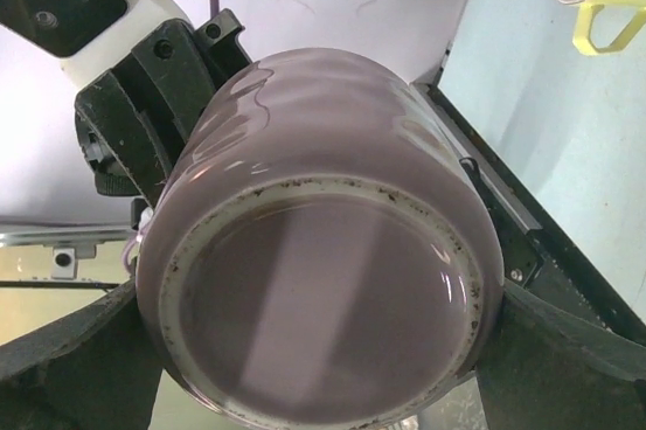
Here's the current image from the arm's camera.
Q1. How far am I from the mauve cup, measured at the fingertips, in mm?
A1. 42 millimeters

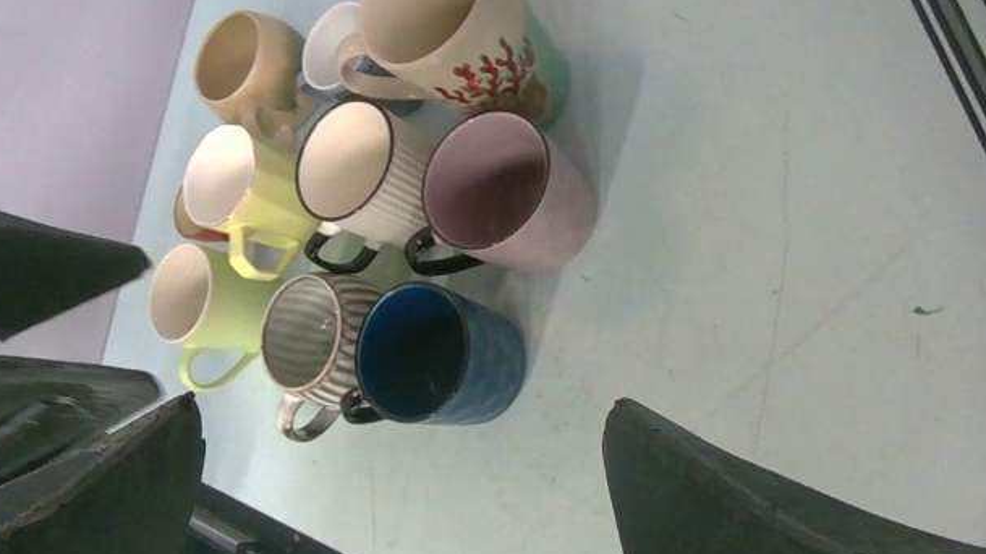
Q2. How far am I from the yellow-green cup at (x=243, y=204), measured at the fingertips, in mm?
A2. 403 millimeters

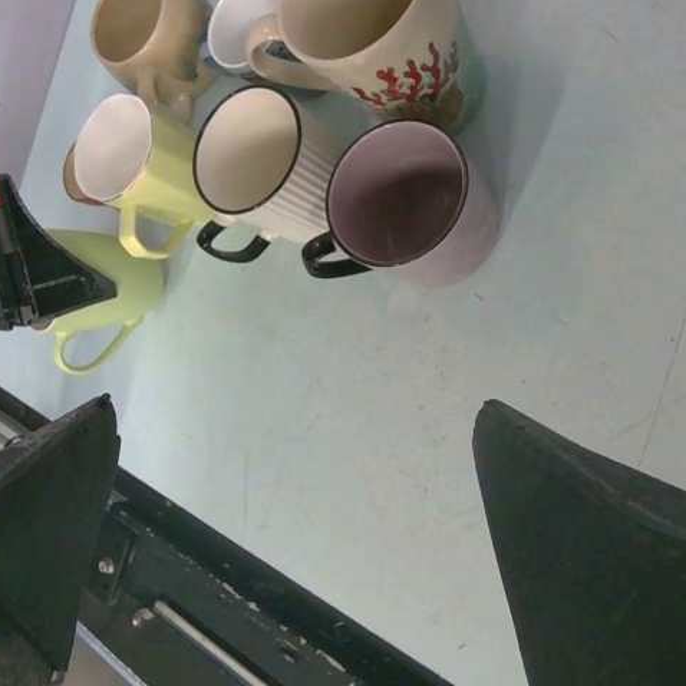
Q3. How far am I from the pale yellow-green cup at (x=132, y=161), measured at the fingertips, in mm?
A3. 377 millimeters

